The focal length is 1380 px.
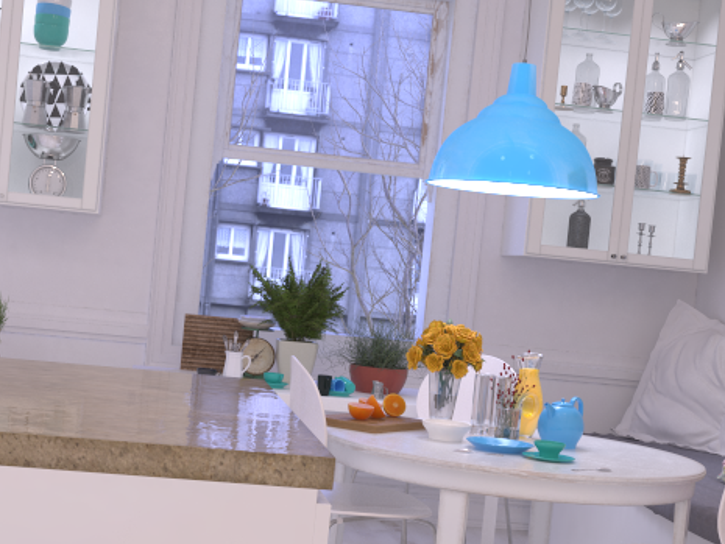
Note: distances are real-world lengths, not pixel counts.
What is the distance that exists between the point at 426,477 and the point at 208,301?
5.91 metres

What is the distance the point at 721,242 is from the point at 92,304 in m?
2.81

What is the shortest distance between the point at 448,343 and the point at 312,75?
2.37 meters

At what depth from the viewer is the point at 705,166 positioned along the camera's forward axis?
6.04m

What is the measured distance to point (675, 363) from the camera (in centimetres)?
609

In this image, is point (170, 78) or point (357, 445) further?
point (170, 78)

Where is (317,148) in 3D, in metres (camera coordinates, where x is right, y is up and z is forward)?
(-0.21, 0.56, 6.32)

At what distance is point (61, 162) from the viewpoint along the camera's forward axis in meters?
5.61

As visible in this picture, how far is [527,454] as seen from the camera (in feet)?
12.6

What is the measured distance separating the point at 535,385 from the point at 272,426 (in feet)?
7.41

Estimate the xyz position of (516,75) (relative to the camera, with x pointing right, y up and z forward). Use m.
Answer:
(0.49, 0.63, 4.48)

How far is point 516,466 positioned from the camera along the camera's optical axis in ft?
11.9

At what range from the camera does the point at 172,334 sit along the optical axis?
6.12 meters

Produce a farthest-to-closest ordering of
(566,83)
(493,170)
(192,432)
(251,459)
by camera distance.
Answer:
(566,83)
(493,170)
(192,432)
(251,459)

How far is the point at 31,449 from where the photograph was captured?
1.82 meters

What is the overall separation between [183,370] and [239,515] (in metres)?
3.94

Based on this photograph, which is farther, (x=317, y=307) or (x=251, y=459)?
(x=317, y=307)

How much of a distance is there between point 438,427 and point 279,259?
557 cm

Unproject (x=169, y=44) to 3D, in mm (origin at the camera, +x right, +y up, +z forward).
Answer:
(-846, 994, 6064)

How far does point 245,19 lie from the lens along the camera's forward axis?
6263 millimetres

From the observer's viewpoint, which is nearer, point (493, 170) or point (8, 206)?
point (493, 170)

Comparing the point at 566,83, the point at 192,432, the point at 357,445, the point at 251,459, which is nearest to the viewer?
the point at 251,459

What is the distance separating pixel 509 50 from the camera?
6298mm
